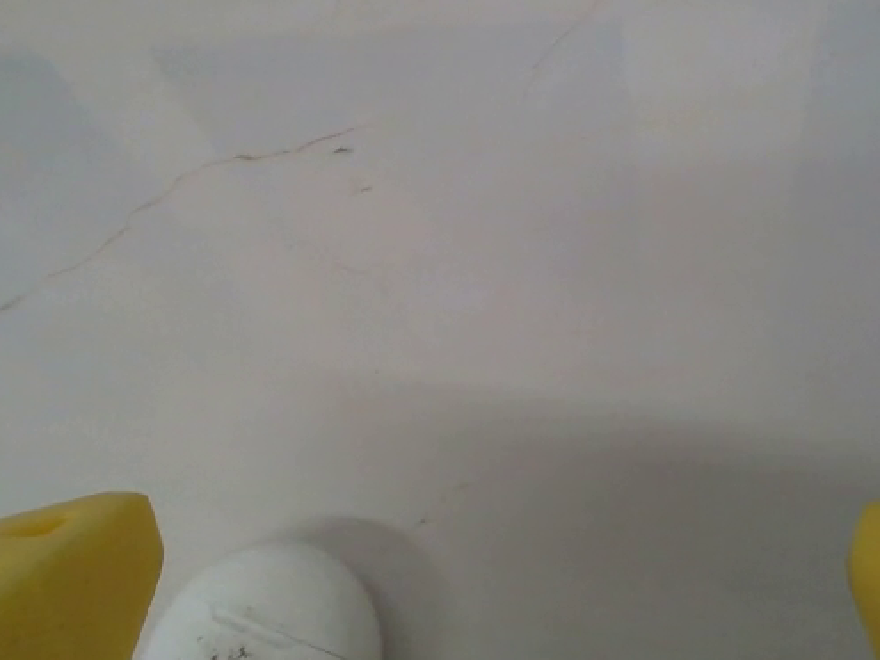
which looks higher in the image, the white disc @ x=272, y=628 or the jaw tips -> the jaw tips
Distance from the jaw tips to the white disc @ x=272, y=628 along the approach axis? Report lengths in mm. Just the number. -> 21
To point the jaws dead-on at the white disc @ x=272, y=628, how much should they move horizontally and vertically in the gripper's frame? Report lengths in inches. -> left by 1.7 and down by 1.9
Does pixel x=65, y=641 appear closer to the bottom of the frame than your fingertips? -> yes
